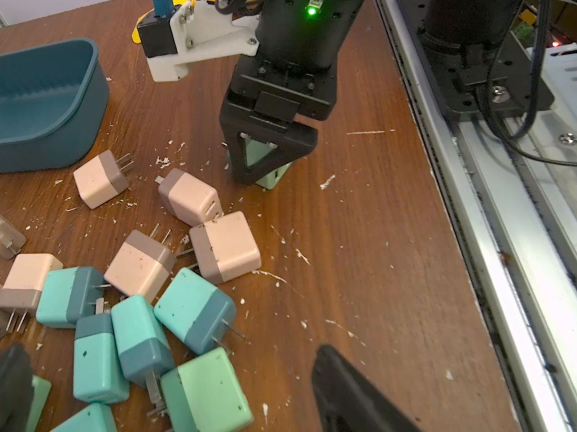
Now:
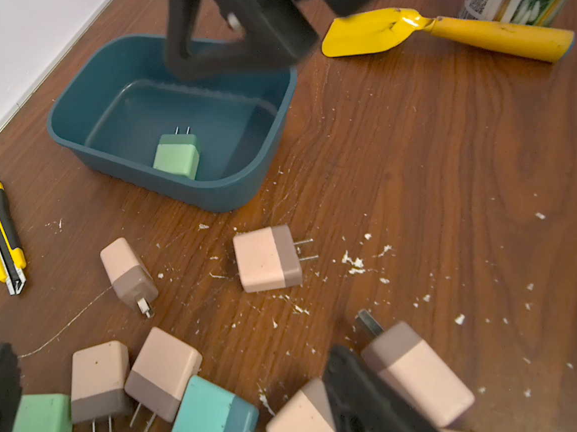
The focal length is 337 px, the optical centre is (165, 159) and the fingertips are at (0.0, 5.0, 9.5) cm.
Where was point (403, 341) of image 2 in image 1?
[174, 177]
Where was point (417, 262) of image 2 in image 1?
[200, 145]
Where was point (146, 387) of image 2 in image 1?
[13, 294]
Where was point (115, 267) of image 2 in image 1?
out of view
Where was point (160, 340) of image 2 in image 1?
[23, 260]
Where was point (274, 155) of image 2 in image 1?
[103, 114]
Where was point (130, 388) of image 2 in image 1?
[1, 302]
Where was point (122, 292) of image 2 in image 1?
out of view
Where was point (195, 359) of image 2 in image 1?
[51, 261]
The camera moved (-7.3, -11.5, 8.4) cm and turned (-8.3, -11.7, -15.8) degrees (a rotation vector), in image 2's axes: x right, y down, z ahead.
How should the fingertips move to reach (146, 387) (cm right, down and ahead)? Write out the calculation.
Match in image 1: (13, 294)
Lens distortion: small
Without the rotation = (13, 294) rotated by (8.3, 11.7, 15.8) degrees = (72, 201)
Shift in y = 201 − 387 = -186 px
Pixels from centre = 201 − 159 = 42 px
Depth = (focal length × move down − pixels from centre × move ahead) / shift = (337 × (-11.5) − 42 × 8.4) / (-186) = (-3875.5 − 352.8) / (-186) = -4228.3 / (-186) = 22.7 cm
Right of the camera ≈ -1.3 cm
Down from the camera ≈ 14.3 cm
From the fingertips = (right, down, depth) − fingertips = (-1.3, 14.3, 22.7) − (0.0, 5.0, 9.5) = (-1.3, 9.3, 13.2) cm
If I closed now, would that point be between the fingertips? no
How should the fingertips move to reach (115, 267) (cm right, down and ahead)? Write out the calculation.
Match in image 1: out of view, so can't triangulate
Depth ≈ 27.2 cm
Right of the camera ≈ -4.1 cm
Down from the camera ≈ 8.1 cm
From the fingertips = (right, down, depth) − fingertips = (-4.1, 8.1, 27.2) − (0.0, 5.0, 9.5) = (-4.1, 3.1, 17.7) cm
If I closed now, would that point be between the fingertips? no
